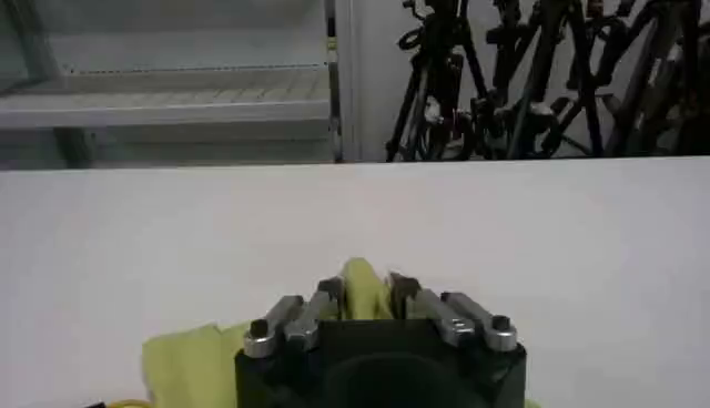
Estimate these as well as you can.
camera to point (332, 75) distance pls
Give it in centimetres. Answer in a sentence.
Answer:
The camera sees point (332, 75) at a depth of 68.1 centimetres.
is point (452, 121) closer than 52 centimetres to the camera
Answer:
No
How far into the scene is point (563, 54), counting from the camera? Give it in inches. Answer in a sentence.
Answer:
Measured from the camera, point (563, 54) is 43.5 inches away.
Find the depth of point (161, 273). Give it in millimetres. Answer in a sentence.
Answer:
Relative to the camera, point (161, 273) sits at a depth of 251 millimetres.
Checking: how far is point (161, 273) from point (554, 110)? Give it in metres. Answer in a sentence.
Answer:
The 3D distance between point (161, 273) and point (554, 110) comes to 1.074 metres.
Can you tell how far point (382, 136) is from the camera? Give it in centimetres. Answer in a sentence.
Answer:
From where the picture was taken, point (382, 136) is about 135.9 centimetres away.
